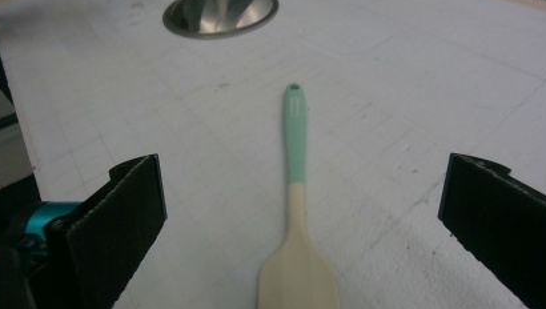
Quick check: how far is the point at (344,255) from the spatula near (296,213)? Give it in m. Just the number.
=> 0.035
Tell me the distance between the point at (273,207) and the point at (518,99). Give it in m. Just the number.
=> 0.217
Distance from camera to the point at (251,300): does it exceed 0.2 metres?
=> no
